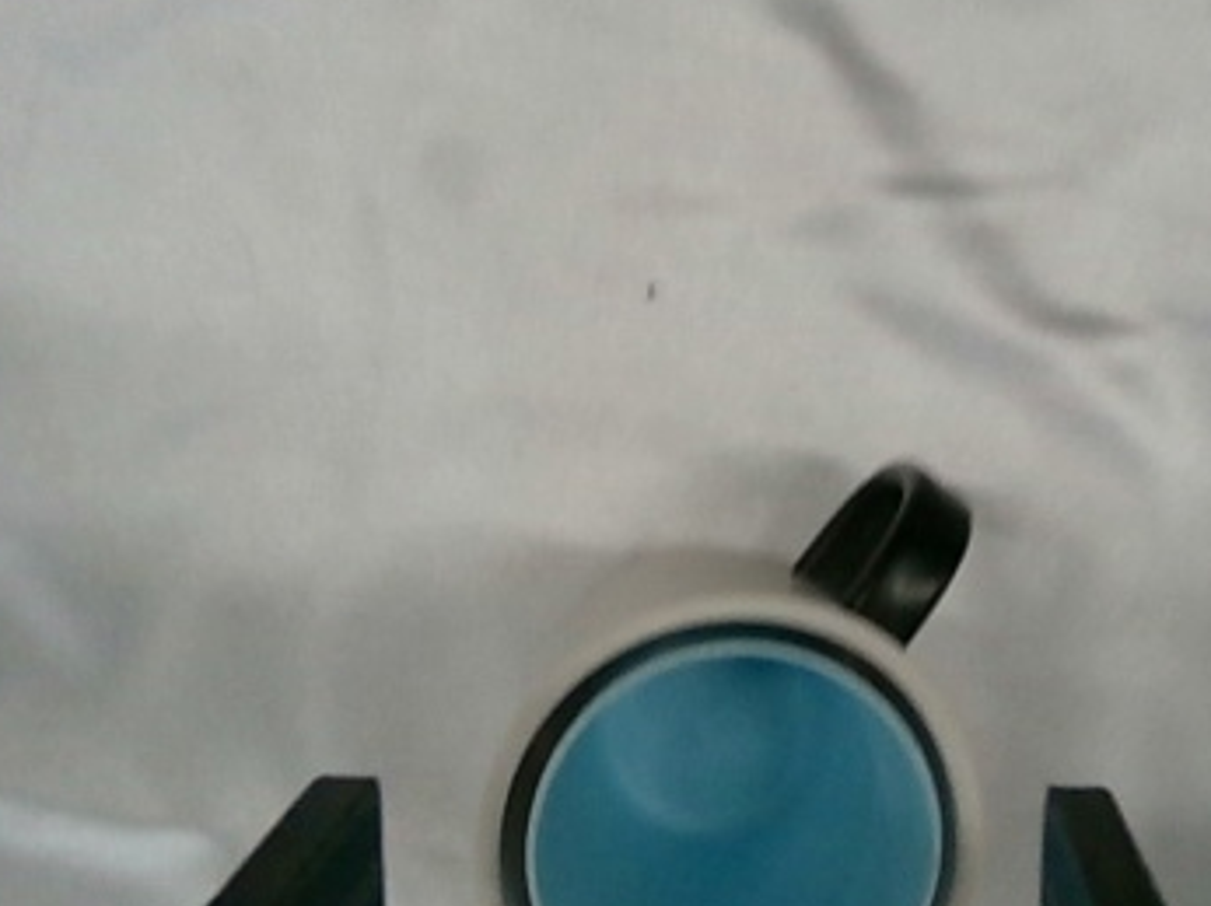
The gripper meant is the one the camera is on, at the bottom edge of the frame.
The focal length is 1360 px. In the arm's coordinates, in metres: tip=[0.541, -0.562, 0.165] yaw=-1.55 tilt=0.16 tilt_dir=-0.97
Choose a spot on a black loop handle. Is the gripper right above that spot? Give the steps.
Black loop handle: pixel (894, 543)
Where the gripper would land: (663, 610)
Gap right in the picture ≈ 0.044 m
Gap up in the picture ≈ 0.023 m
Picture right, in the arm's axes = (cos(yaw), sin(yaw)) = (cos(-1.55), sin(-1.55)) = (0.021, -1.000)
Picture up, in the arm's axes = (-sin(yaw), cos(yaw)) = (1.000, 0.021)
Move = gap right × picture right + gap up × picture up = 0.044 × (0.021, -1.000) + 0.023 × (1.000, 0.021) = (0.024, -0.044) m
Target = tip + move = (0.541, -0.562) + (0.024, -0.044) = (0.565, -0.606) m
Distance to move = √(0.024² + (-0.044)²) = 0.050 m
Lined up (within 0.02 m)? 0.050 ≥ 0.02, so no
